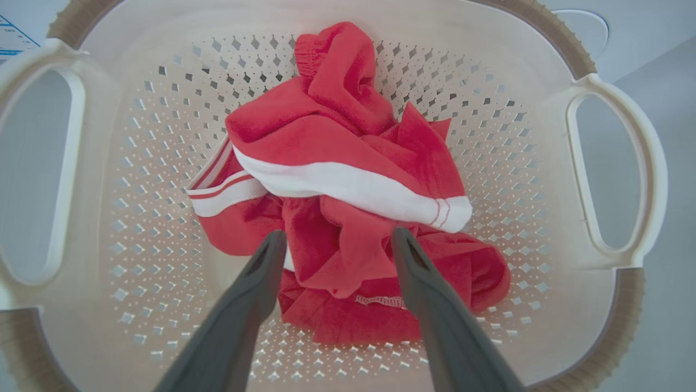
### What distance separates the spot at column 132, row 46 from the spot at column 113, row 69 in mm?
~21 mm.

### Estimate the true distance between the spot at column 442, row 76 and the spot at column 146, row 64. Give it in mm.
~218 mm.

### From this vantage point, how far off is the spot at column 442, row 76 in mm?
~197 mm.

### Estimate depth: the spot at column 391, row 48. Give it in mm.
~202 mm.

